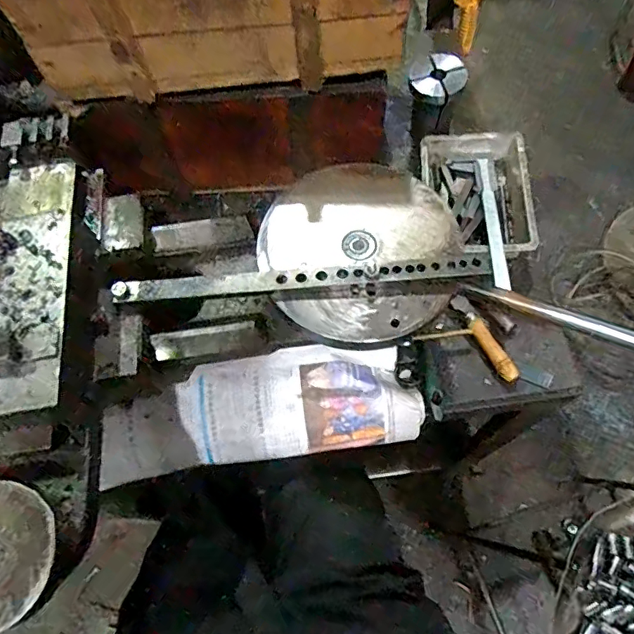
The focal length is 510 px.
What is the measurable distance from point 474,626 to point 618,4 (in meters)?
1.83

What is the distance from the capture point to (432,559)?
113.7cm

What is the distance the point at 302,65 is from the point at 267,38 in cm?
4.2

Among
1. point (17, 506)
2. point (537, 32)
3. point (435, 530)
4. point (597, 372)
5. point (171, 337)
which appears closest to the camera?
point (17, 506)

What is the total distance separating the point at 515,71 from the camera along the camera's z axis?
1.81 m

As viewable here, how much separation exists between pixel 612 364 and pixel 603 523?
87.9cm

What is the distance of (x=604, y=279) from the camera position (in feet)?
4.42

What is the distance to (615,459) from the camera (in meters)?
1.20

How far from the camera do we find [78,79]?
1.610ft

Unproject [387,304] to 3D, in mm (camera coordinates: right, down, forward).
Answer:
(63, -12, 451)

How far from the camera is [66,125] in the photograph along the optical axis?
0.51 meters

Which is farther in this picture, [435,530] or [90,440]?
[435,530]

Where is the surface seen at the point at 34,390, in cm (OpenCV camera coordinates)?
(-20.8, 5.4, 37.5)

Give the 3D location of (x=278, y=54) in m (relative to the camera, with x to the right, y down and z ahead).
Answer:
(-0.038, -0.253, 0.491)

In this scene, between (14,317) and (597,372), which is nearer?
(14,317)

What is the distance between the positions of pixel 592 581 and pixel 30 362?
563mm

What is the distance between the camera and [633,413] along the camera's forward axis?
4.104 feet

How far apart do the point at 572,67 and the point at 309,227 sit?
171.4cm

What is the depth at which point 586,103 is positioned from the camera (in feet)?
5.78

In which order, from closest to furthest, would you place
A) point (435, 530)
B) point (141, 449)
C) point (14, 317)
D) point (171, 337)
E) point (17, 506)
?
point (17, 506) → point (14, 317) → point (171, 337) → point (141, 449) → point (435, 530)

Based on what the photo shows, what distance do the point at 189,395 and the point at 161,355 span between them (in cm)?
9.2

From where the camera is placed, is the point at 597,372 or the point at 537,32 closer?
the point at 597,372

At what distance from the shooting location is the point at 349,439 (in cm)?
54.1
